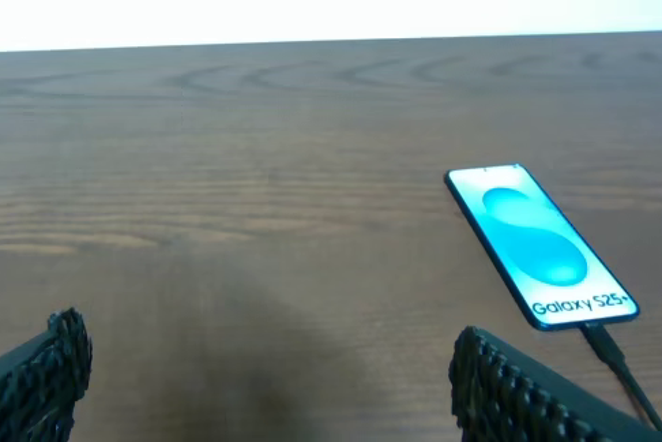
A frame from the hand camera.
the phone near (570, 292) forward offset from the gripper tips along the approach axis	0.173 meters
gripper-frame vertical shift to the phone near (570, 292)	0.121 meters down
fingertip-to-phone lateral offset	0.207 meters right
